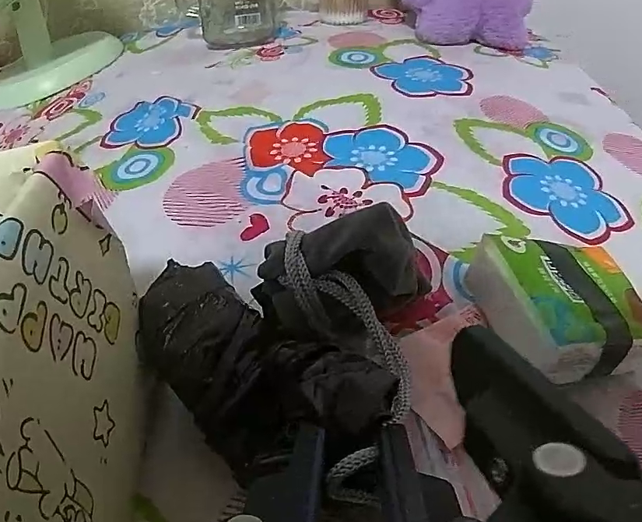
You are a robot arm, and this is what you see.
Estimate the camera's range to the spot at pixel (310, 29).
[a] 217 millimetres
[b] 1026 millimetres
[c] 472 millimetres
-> [c]
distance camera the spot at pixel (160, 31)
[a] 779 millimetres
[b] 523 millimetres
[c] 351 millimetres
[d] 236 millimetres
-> [b]
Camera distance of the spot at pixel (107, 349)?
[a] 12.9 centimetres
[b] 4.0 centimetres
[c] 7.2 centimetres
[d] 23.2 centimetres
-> [a]
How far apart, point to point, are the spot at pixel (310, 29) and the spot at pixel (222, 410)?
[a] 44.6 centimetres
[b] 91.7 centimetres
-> [a]
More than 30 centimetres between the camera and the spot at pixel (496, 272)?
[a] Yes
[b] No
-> [b]
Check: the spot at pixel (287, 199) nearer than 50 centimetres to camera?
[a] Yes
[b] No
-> [a]
